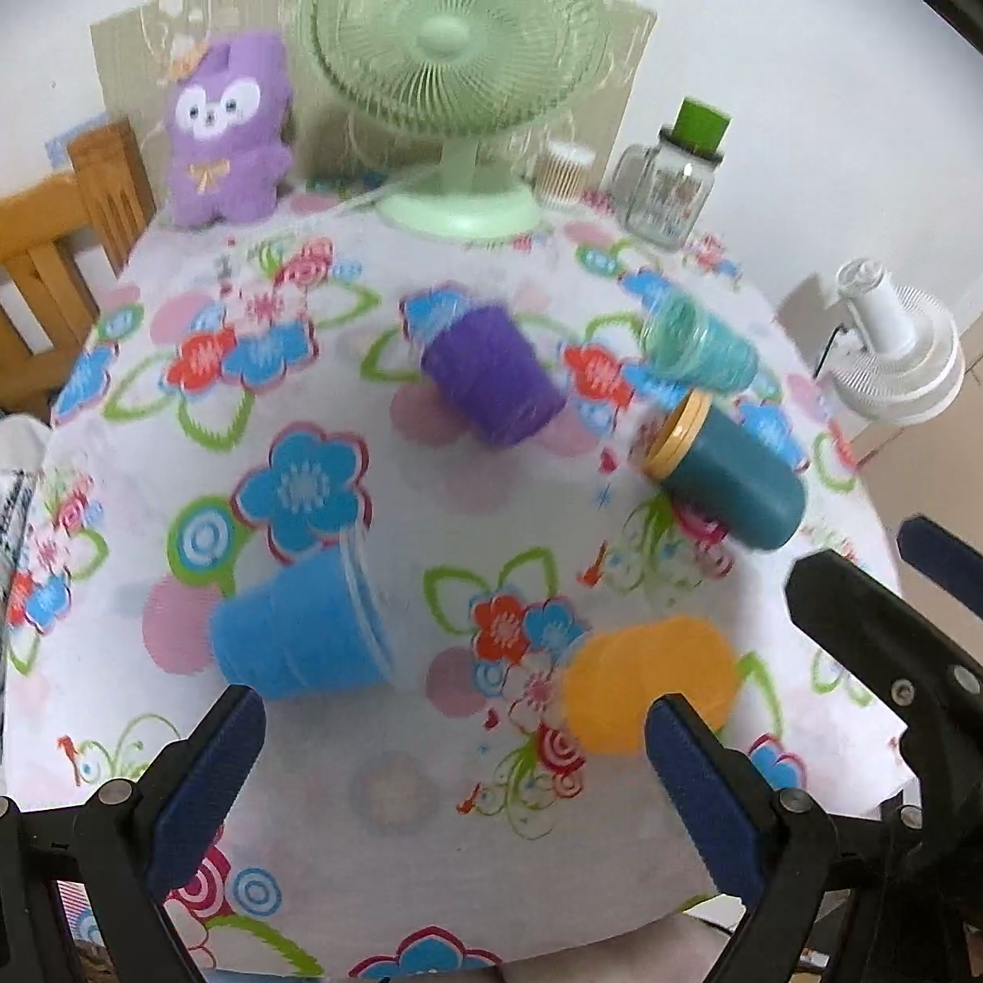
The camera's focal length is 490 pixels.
[request] Which side of the purple cup near column 484, row 367 is the blue cup near column 308, row 632 on, right or left?
[reply] Left
[request] Would it be wrong to deny that the purple cup near column 484, row 367 is to the right of the blue cup near column 308, row 632, from the camera's perspective?
[reply] Yes
[request] If pixel rows were numbered from the bottom of the photo upward, which of the blue cup near column 308, row 632 or the purple cup near column 484, row 367 would sit on a higher-numbered row?
[reply] The purple cup
